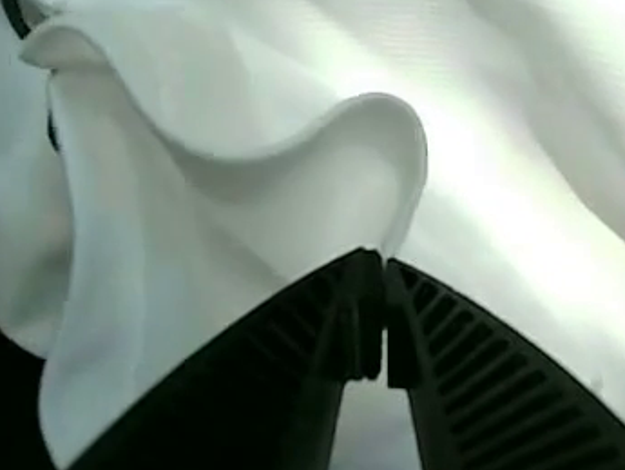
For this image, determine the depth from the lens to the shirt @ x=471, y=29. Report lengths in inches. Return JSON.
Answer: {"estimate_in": 5.9}
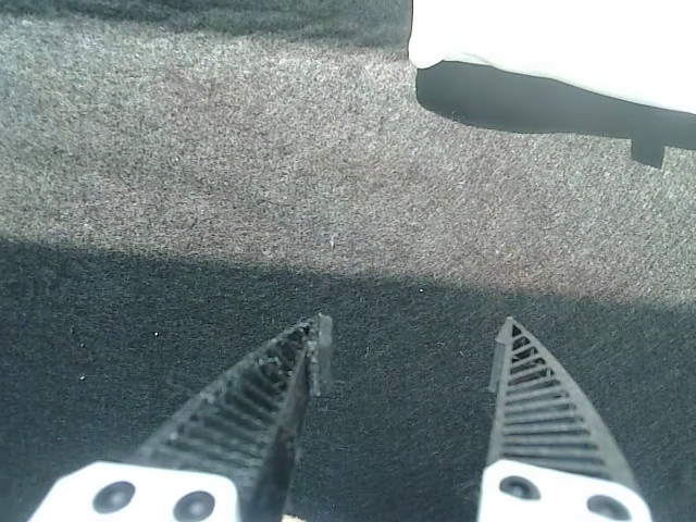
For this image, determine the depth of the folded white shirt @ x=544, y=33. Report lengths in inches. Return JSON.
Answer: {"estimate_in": 6.9}
